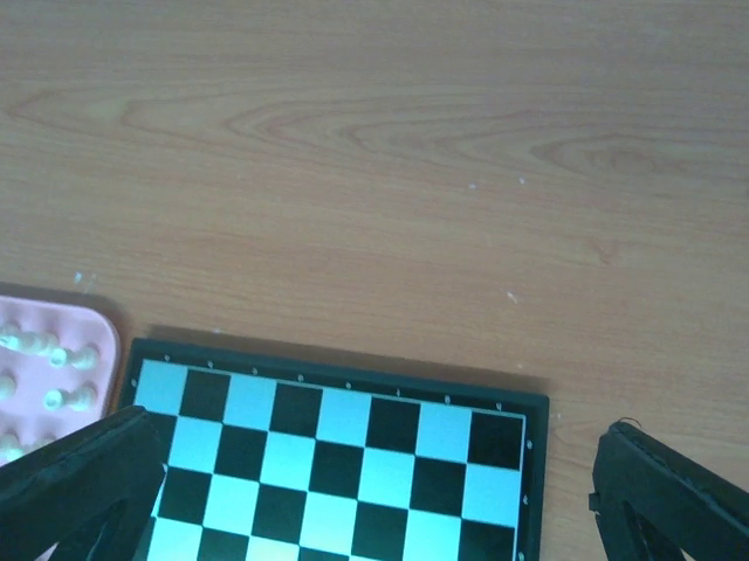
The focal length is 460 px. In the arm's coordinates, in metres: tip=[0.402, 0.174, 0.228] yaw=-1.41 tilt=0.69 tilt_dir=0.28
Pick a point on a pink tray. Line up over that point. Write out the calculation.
Pink tray: at (78, 326)
Going straight down, the gripper lands at: (412, 407)
Offset right in the image: about -0.246 m
Offset up in the image: about 0.054 m
Image right, in the arm's axes = (cos(yaw), sin(yaw)) = (cos(-1.41), sin(-1.41)) = (0.160, -0.987)
Image up, in the arm's axes = (-sin(yaw), cos(yaw)) = (0.987, 0.160)
Move = offset right * image right + offset up * image up = -0.246 * (0.160, -0.987) + 0.054 * (0.987, 0.160) = (0.014, 0.251) m
Goal = tip + move = (0.402, 0.174) + (0.014, 0.251) = (0.416, 0.425) m
Length of the move = sqrt(0.014^2 + 0.251^2) = 0.251 m
Lined up before the move (within 0.02 m)? 0.251 >= 0.02, so no
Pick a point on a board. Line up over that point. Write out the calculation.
Board: at (297, 461)
Going straight down, the gripper lands at: (412, 407)
Offset right in the image: about -0.072 m
Offset up in the image: about -0.034 m
Image right, in the arm's axes = (cos(yaw), sin(yaw)) = (cos(-1.41), sin(-1.41)) = (0.160, -0.987)
Image up, in the arm's axes = (-sin(yaw), cos(yaw)) = (0.987, 0.160)
Move = offset right * image right + offset up * image up = -0.072 * (0.160, -0.987) + (-0.034) * (0.987, 0.160) = (-0.045, 0.066) m
Goal = tip + move = (0.402, 0.174) + (-0.045, 0.066) = (0.357, 0.240) m
Length of the move = sqrt((-0.045)^2 + 0.066^2) = 0.080 m
Lined up before the move (within 0.02 m)? 0.080 >= 0.02, so no
